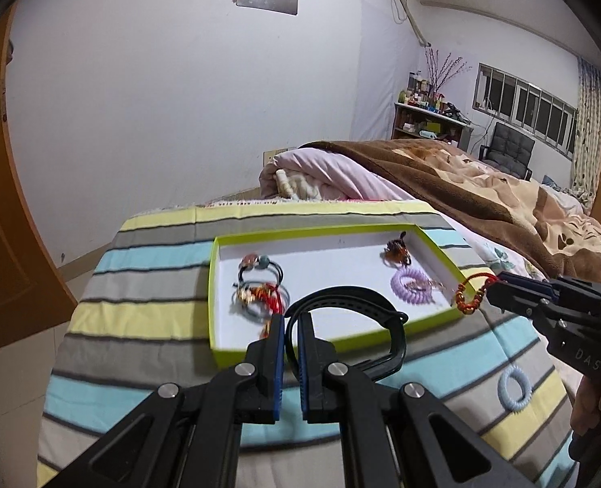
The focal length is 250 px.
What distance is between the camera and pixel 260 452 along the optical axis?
0.129m

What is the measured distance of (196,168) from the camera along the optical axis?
1.140 meters

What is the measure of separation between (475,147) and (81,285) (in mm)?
3168

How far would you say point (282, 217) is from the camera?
37.9 cm

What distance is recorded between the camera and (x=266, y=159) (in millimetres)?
1410

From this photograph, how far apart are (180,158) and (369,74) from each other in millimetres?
1564

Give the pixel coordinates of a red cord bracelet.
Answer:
[469, 299]

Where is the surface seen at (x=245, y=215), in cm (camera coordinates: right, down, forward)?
(-8.5, -4.5, 37.8)

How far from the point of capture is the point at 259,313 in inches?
8.83

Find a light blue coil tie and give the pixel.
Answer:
(513, 390)

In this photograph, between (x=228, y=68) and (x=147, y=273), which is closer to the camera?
(x=147, y=273)

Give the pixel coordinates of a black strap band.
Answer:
(346, 301)

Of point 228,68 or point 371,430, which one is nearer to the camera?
point 371,430

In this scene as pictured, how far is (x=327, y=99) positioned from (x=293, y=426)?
1.732 meters

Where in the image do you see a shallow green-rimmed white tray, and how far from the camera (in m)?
(213,301), 0.210 m

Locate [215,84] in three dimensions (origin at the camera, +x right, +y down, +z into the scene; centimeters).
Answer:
(-39.5, -77.3, 96.8)

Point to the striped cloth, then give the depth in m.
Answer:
(140,313), 0.213 m

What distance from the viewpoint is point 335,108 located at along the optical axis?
156.0 centimetres

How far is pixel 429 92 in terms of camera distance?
6.461ft

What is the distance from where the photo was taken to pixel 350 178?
59.8 cm

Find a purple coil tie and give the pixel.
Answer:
(408,287)

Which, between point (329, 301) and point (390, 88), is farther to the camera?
point (390, 88)

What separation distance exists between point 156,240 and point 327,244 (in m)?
0.240
